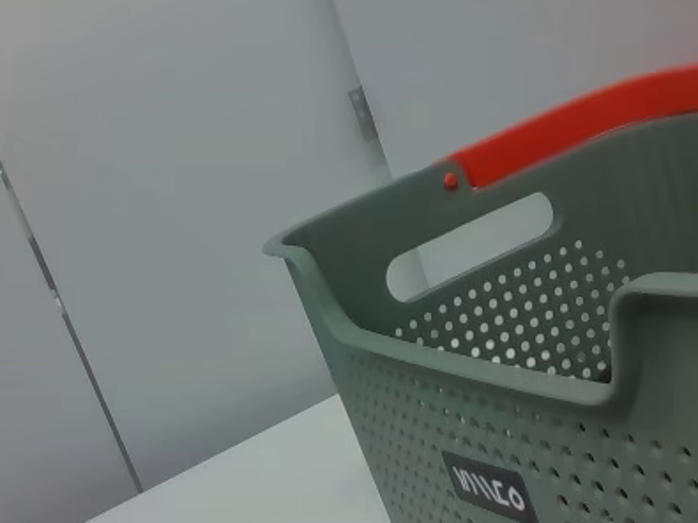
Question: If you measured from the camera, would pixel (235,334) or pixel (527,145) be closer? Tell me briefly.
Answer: Going with pixel (527,145).

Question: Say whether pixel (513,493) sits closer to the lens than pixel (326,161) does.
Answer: yes

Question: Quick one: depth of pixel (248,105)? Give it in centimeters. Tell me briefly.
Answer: Roughly 88.0 cm from the viewpoint.

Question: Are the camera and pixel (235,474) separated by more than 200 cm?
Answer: no

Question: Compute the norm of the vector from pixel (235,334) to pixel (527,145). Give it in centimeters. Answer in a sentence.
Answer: My estimate is 37.6 cm.

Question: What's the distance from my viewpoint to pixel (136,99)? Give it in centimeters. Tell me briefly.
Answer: Around 84.7 cm.

